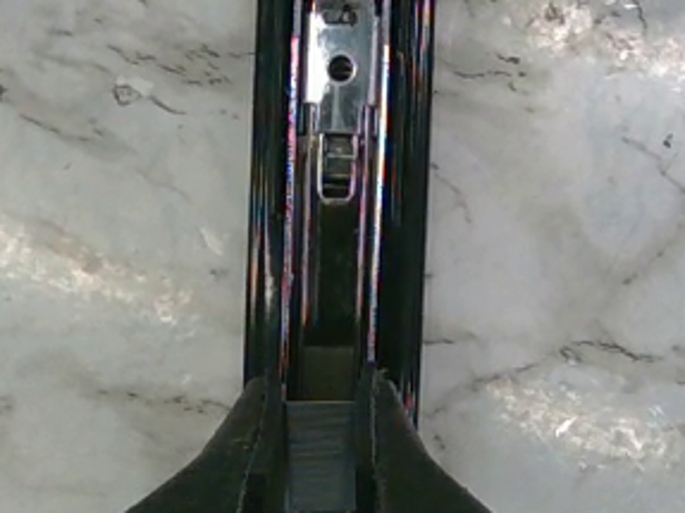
Query: Which is more close to camera, the surface at 564,22 or the surface at 383,435?
[1] the surface at 564,22
[2] the surface at 383,435
Result: [2] the surface at 383,435
Query: Estimate the camera's range to the surface at 25,84.
[1] 12.8 centimetres
[2] 18.0 centimetres
Result: [2] 18.0 centimetres
Query: What is the distance between the camera and the surface at 127,25?
[1] 17.7 centimetres
[2] 10.2 centimetres
Result: [1] 17.7 centimetres
Query: Work out how far the surface at 328,158 is from the camera's viewpoint.
[1] 15.4 centimetres
[2] 2.3 centimetres
[3] 4.3 centimetres
[4] 8.2 centimetres
Result: [1] 15.4 centimetres
